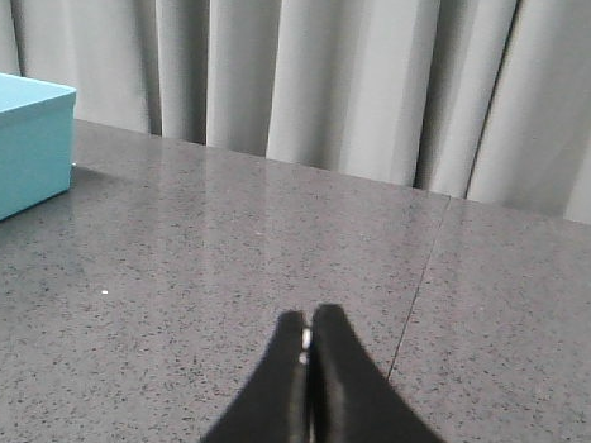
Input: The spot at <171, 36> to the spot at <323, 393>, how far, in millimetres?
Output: Roughly 719 mm in a straight line.
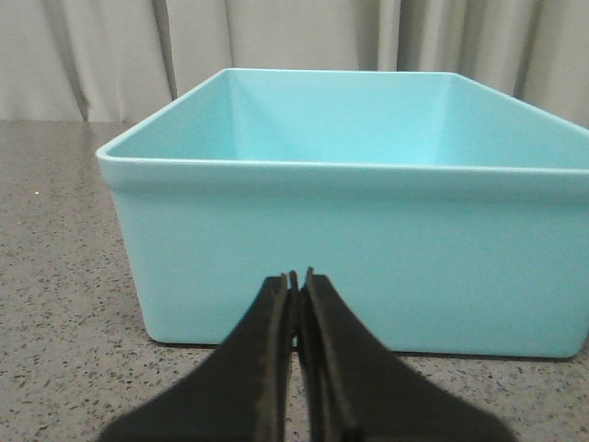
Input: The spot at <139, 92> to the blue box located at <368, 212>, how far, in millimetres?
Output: Roughly 553 mm in a straight line.
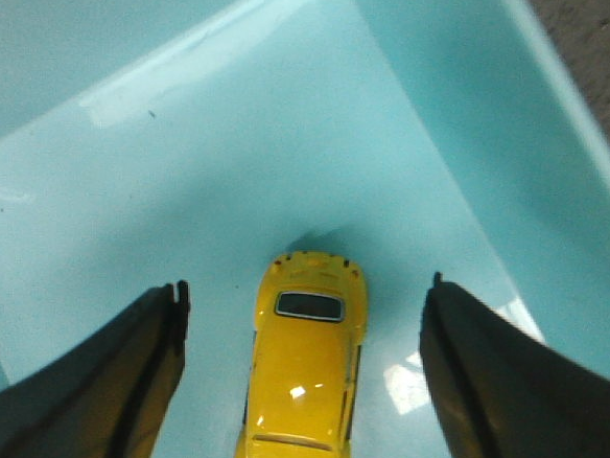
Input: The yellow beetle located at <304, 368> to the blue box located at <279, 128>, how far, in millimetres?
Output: Roughly 107 mm in a straight line.
